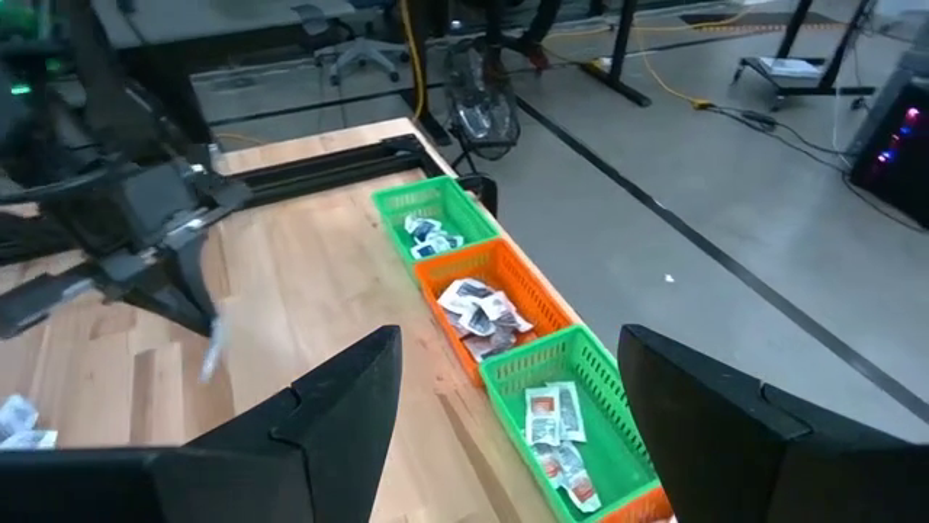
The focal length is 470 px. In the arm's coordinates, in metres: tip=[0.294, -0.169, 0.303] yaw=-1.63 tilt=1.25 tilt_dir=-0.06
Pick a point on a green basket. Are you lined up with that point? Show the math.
Green basket: pixel (566, 356)
Where the gripper would land, going straight down: below the picture
Error right in the picture ≈ 0.079 m
Error up in the picture ≈ 0.224 m
Picture right, in the arm's axes = (cos(yaw), sin(yaw)) = (cos(-1.63), sin(-1.63)) = (-0.059, -0.998)
Picture up, in the arm's axes = (-sin(yaw), cos(yaw)) = (0.998, -0.059)
Move = error right × picture right + error up × picture up = 0.079 × (-0.059, -0.998) + 0.224 × (0.998, -0.059) = (0.219, -0.092) m
Goal = tip + move = (0.294, -0.169) + (0.219, -0.092) = (0.513, -0.261) m
Distance to move = √(0.219² + (-0.092)²) = 0.238 m
Lined up (within 0.02 m)? 0.238 ≥ 0.02, so no
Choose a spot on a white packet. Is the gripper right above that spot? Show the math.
White packet: pixel (543, 427)
Where the gripper would land, going straight down: below the picture
Error right in the picture ≈ 0.051 m
Error up in the picture ≈ 0.158 m
Picture right, in the arm's axes = (cos(yaw), sin(yaw)) = (cos(-1.63), sin(-1.63)) = (-0.059, -0.998)
Picture up, in the arm's axes = (-sin(yaw), cos(yaw)) = (0.998, -0.059)
Move = error right × picture right + error up × picture up = 0.051 × (-0.059, -0.998) + 0.158 × (0.998, -0.059) = (0.155, -0.060) m
Goal = tip + move = (0.294, -0.169) + (0.155, -0.060) = (0.449, -0.229) m
Distance to move = √(0.155² + (-0.060)²) = 0.166 m
Lined up (within 0.02 m)? 0.166 ≥ 0.02, so no
